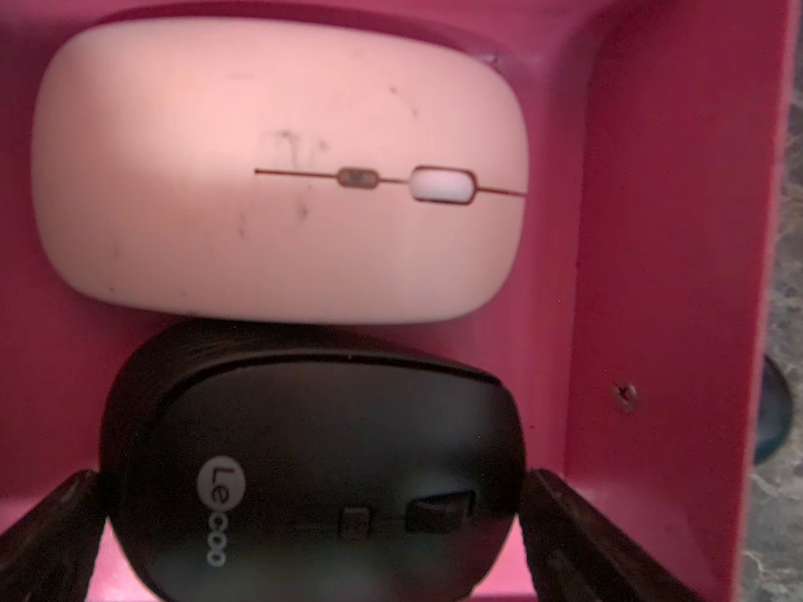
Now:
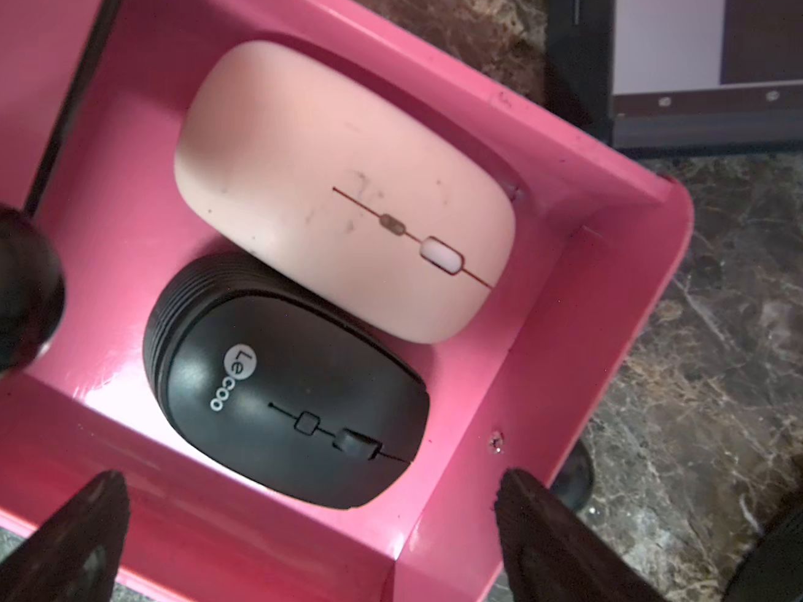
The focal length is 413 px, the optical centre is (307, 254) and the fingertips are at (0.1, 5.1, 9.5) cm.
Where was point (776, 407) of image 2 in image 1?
out of view
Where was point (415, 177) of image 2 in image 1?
[360, 99]
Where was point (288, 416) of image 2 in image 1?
[324, 525]
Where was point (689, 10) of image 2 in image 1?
out of view
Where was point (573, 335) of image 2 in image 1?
[660, 204]
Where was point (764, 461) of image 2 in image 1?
out of view
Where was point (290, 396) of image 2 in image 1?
[313, 497]
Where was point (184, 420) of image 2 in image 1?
[188, 597]
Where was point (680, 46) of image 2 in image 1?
out of view
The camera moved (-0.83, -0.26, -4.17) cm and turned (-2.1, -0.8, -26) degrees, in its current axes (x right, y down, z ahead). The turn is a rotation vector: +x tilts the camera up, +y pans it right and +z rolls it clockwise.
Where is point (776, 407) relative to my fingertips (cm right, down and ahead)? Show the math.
Same point in image 1: out of view, so can't triangulate
Estimated depth: about 15.2 cm
Right of the camera: about 17.3 cm
Down from the camera: about 5.2 cm
Offset = (right, down, depth) - fingertips = (17.3, 5.2, 15.2) - (0.1, 5.1, 9.5) = (17.2, 0.1, 5.7) cm
Is that point where the fingertips would close? no
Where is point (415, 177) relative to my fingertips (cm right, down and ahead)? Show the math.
Same point in image 1: (360, 99)
Lens distortion: small
Corrected for the turn = (360, 99) rotated by (2.1, 0.8, 26) degrees = (433, 123)
Shift in y = 123 - 177 = -54 px
Pixels from centre = 123 - 254 = -131 px
Depth = (focal length * move down - pixels from centre * move ahead) / shift = (413 * (-0.26) - (-131) * (-4.17)) / (-54) = (-107.38 - 546.27) / (-54) = -653.65 / (-54) = 12.1 cm
Right of the camera: about 3.2 cm
Down from the camera: about -2.1 cm
Offset = (right, down, depth) - fingertips = (3.2, -2.1, 12.1) - (0.1, 5.1, 9.5) = (3.1, -7.2, 2.6) cm
Is that point where the fingertips would close? no
